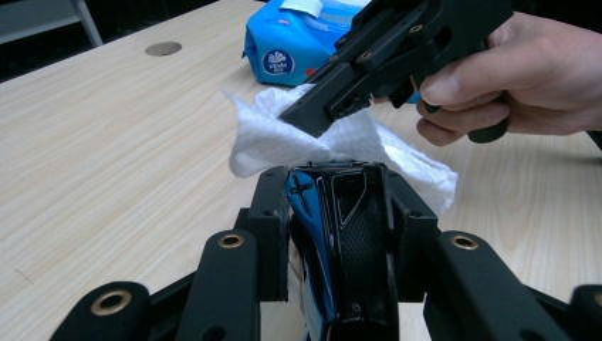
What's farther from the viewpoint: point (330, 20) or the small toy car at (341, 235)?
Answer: Point (330, 20)
